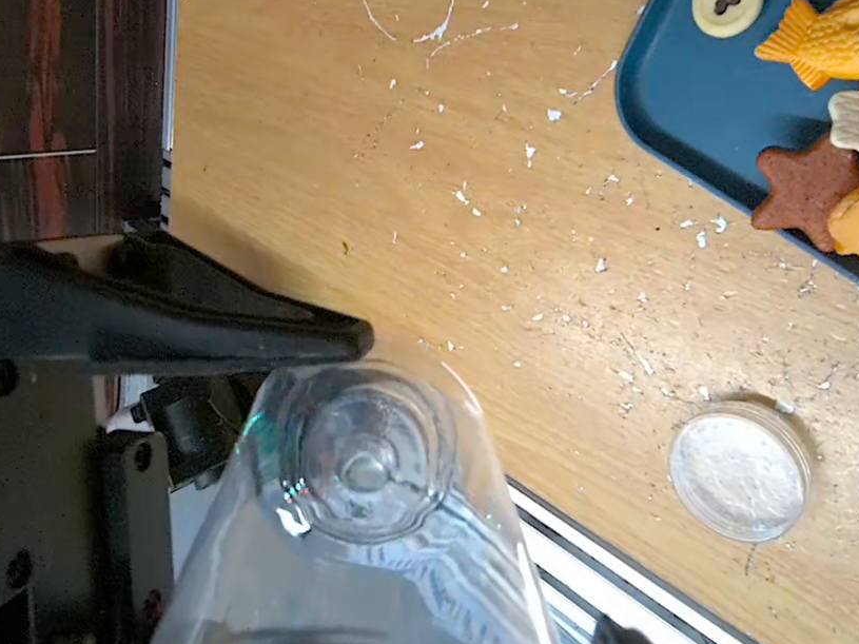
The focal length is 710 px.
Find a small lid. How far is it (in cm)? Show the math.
Position in the image: (736, 452)
Edge pixels: (697, 515), (787, 425)
Apparent span = √((787 − 697)² + (515 − 425)²) = 127 px
Physical span ≈ 7.0 cm
Depth = focal length × physical span ÷ apparent span = 710 × 7.0 ÷ 127 = 39.1 cm
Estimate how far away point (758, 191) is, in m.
0.343
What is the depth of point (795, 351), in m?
0.344
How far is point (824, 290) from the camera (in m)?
0.332
